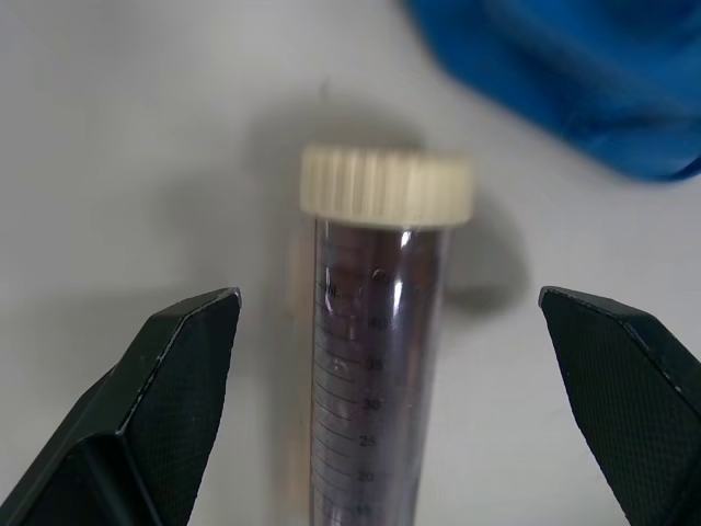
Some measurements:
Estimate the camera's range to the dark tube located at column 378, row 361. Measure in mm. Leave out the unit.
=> 83
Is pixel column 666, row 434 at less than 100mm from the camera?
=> Yes.
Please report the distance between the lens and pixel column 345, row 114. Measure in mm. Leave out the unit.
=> 96
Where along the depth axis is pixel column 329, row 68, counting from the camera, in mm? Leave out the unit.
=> 93
